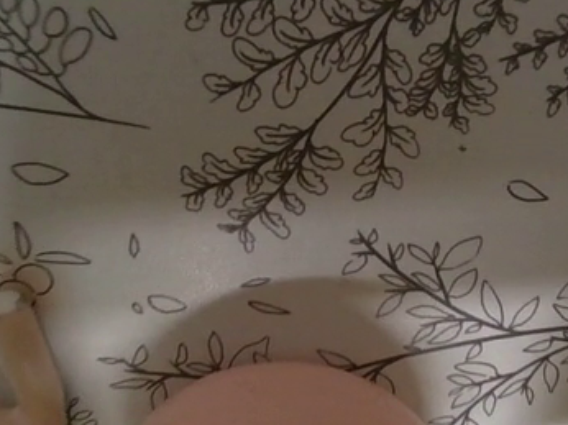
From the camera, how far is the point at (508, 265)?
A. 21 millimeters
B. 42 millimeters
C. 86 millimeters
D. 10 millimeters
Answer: C
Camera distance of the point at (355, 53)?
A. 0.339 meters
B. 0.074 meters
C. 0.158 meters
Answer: B
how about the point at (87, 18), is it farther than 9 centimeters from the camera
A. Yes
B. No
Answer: B
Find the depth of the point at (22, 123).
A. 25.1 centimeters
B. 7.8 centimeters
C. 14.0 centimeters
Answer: B
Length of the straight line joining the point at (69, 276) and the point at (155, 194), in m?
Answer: 0.017 meters
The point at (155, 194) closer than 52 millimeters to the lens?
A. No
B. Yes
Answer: A
